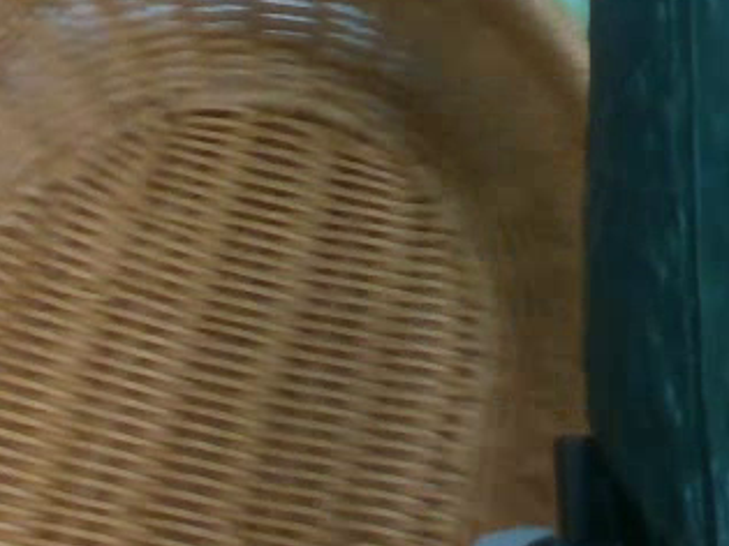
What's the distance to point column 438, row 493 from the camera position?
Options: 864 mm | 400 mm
400 mm
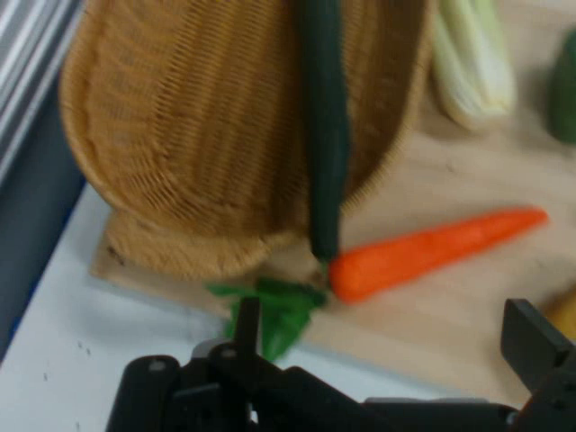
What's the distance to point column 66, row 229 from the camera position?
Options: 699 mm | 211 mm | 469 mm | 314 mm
469 mm
